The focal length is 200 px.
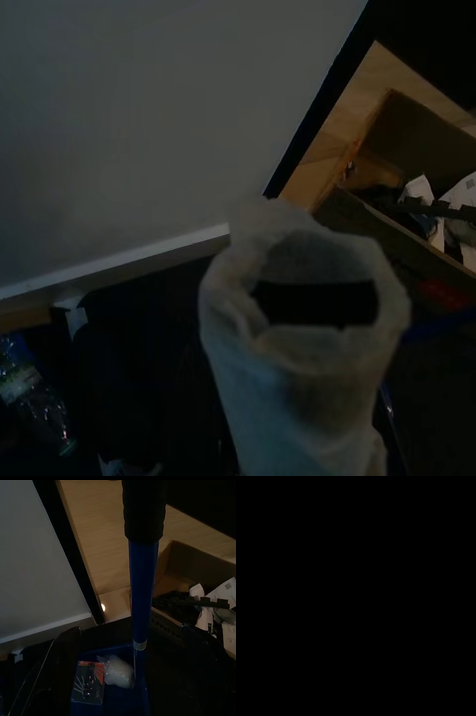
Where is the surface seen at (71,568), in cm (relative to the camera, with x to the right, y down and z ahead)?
(-11.1, -7.0, 47.8)

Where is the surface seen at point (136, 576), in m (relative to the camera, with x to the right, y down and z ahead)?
(0.011, -0.014, 0.130)

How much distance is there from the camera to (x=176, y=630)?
595 mm

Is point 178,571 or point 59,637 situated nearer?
point 59,637

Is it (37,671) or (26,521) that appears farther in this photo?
(26,521)

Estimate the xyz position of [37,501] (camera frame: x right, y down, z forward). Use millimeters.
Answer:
(-138, -167, 341)

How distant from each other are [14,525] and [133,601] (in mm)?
318

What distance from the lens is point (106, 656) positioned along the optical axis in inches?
24.59

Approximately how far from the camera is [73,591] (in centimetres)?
56.3

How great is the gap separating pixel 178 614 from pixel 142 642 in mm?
449

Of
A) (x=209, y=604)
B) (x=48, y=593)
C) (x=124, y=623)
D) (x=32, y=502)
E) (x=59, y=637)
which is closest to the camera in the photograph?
(x=59, y=637)

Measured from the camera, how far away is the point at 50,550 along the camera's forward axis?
43.1 centimetres

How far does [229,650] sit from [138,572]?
581 millimetres

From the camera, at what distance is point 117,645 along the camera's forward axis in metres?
0.630

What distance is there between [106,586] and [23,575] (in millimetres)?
407

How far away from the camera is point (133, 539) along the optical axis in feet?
0.343

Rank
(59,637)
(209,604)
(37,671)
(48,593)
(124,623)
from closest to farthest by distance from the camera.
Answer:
(37,671) < (59,637) < (48,593) < (209,604) < (124,623)

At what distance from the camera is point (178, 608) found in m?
0.679

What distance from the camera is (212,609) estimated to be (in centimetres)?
65.9

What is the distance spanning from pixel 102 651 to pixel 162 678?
7.99 inches

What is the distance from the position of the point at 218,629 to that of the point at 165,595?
208 mm

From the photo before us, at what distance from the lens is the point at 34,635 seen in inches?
26.30
